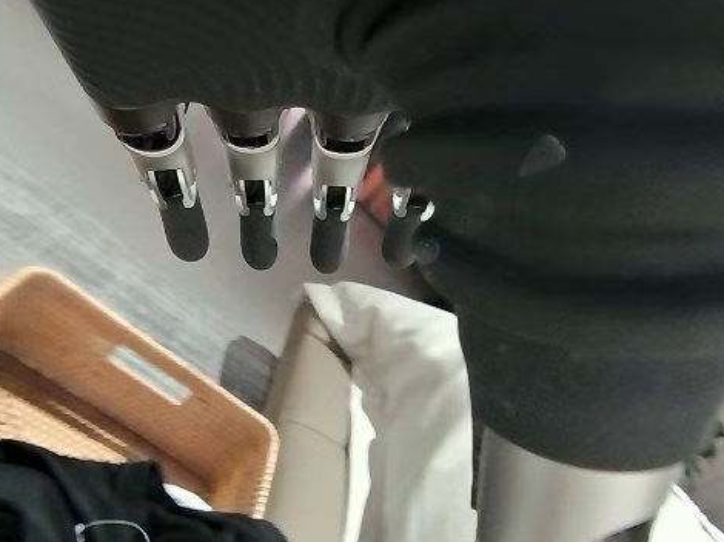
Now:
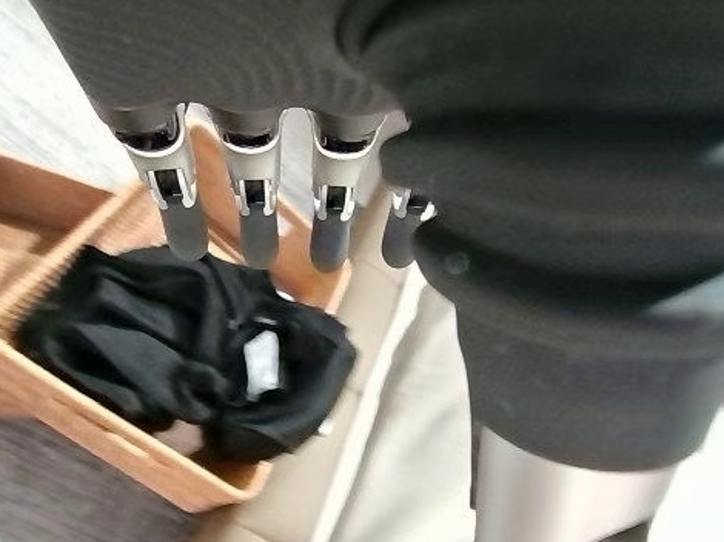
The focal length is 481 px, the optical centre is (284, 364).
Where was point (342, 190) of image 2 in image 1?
on the gripper
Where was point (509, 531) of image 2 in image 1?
on the gripper
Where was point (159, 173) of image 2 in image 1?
on the gripper
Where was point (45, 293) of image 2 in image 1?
out of view
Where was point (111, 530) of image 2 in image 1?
out of view
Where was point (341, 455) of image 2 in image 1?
out of view
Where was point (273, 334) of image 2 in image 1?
out of view
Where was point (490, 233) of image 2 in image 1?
on the gripper
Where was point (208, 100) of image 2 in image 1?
on the gripper
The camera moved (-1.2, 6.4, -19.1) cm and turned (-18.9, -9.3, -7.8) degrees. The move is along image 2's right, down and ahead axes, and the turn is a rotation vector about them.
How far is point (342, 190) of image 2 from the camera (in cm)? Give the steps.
Match in image 1: it moves with the camera, so can't triangulate
Estimated depth ≈ 15.1 cm
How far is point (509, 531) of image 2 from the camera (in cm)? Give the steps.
Match in image 1: it moves with the camera, so can't triangulate
Estimated depth ≈ 7.9 cm
